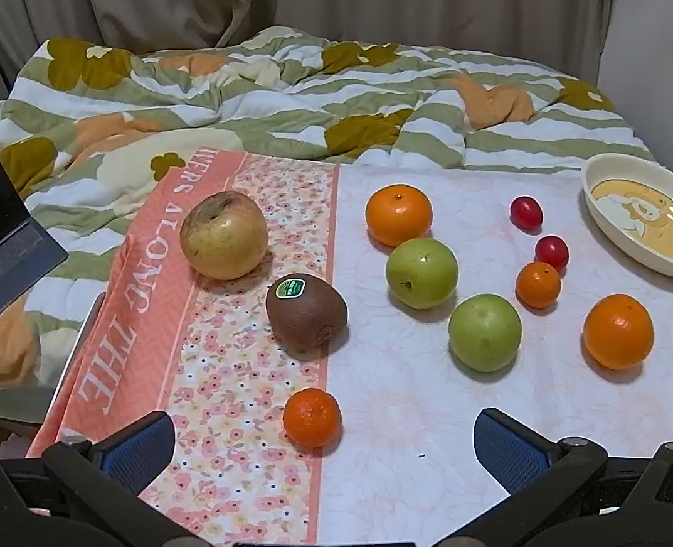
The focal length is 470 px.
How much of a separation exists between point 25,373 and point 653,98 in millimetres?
1605

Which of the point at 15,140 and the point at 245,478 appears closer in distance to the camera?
the point at 245,478

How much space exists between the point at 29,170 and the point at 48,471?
1024 mm

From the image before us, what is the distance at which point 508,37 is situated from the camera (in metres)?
1.43

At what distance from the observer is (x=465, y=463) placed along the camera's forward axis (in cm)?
27.1

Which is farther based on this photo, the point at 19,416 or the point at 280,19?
the point at 280,19

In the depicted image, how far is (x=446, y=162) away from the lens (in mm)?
813

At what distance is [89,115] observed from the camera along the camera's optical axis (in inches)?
37.31

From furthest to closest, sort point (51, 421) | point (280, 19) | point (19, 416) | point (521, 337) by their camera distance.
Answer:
point (280, 19), point (19, 416), point (521, 337), point (51, 421)

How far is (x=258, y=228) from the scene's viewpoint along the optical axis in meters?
0.36

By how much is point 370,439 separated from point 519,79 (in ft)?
3.92

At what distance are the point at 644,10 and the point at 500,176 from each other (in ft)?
3.56

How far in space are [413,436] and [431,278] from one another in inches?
4.48

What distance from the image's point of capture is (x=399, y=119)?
96.0 centimetres

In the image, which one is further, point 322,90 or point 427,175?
point 322,90

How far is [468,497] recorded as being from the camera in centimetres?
25.5

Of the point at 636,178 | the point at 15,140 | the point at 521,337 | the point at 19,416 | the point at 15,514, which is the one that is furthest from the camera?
the point at 15,140

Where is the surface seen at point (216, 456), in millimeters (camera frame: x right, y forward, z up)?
(-77, 276, -116)

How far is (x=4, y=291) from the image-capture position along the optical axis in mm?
654

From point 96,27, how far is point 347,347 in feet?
4.93

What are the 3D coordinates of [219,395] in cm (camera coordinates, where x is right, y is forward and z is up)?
(-8.1, 30.9, -8.4)

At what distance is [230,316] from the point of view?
36.1cm

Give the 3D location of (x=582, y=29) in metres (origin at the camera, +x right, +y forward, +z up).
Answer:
(0.839, 1.287, 0.850)
